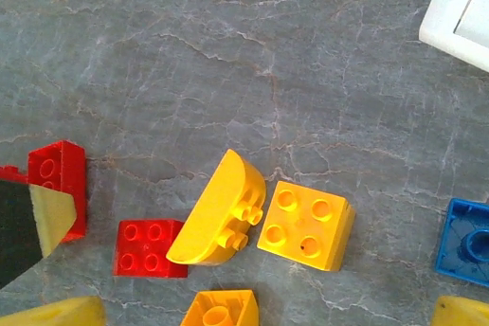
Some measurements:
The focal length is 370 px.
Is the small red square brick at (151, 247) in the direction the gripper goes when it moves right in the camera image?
no
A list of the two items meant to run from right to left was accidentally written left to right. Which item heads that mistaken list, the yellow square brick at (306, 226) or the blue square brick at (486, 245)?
the yellow square brick
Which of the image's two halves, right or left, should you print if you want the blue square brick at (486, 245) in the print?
right
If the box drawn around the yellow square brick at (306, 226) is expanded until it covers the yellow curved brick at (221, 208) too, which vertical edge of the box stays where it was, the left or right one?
right
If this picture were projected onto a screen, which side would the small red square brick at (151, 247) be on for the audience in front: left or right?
left
